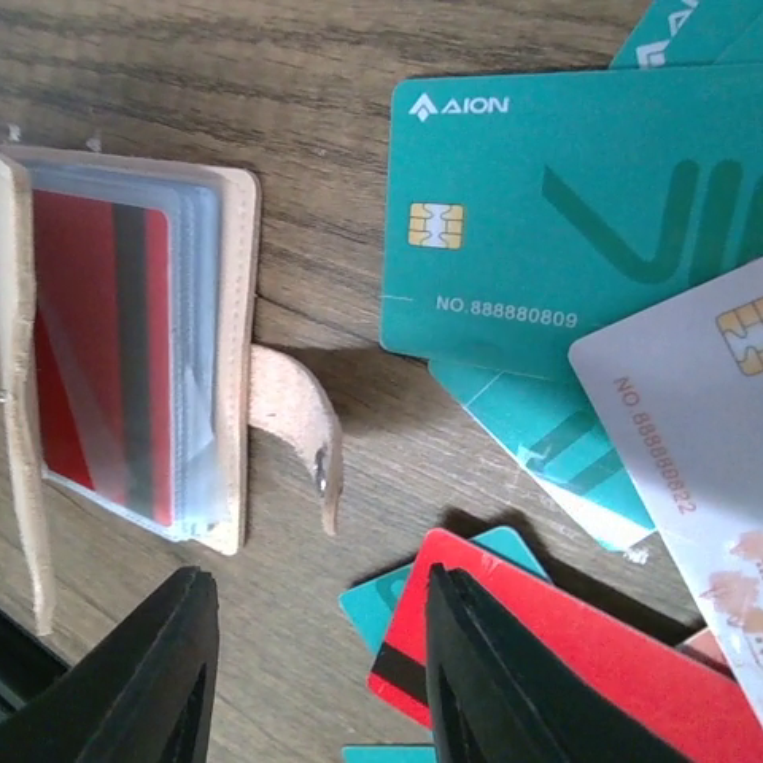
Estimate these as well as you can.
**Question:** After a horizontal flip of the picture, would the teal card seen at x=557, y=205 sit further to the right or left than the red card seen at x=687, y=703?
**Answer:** Right

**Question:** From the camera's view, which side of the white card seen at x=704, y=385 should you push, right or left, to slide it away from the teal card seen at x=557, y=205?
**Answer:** Left

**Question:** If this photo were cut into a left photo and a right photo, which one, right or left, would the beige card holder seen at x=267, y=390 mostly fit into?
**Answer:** Left

